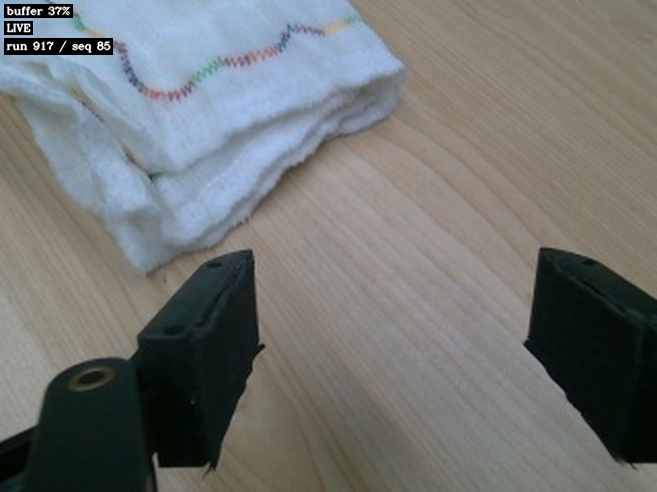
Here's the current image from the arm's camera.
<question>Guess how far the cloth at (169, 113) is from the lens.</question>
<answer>16.4 cm.</answer>
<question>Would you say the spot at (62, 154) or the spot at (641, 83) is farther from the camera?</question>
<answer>The spot at (641, 83).</answer>
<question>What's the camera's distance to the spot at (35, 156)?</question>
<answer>17.0 cm.</answer>
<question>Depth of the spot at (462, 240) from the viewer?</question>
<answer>17.4 cm.</answer>
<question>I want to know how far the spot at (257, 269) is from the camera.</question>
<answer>15.9 cm.</answer>
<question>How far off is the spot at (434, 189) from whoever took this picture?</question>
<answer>18.4 cm.</answer>
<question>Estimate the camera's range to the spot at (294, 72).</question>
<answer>17.2 cm.</answer>
